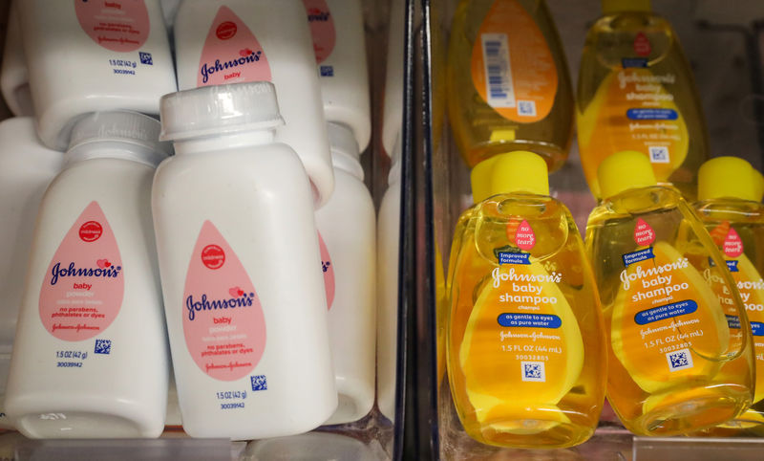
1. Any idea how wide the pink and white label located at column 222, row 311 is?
That'd be about 2.4cm.
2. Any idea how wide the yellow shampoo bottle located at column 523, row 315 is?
That'd be about 5.1cm.
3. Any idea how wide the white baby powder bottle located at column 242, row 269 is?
That'd be about 5.0cm.
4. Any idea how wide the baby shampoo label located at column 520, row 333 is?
That'd be about 4.0cm.
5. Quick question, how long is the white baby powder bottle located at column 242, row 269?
Roughly 11.1cm.
